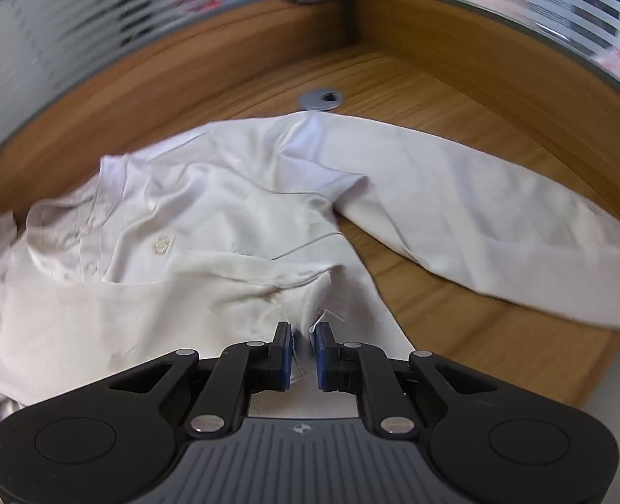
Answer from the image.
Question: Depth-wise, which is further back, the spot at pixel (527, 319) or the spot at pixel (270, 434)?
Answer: spot at pixel (527, 319)

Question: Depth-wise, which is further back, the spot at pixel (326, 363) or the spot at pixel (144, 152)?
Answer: spot at pixel (144, 152)

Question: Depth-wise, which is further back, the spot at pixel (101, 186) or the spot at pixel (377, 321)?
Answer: spot at pixel (101, 186)

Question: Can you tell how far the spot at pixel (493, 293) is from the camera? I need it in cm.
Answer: 23.2

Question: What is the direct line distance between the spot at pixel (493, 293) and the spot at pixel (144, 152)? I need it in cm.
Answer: 42.9

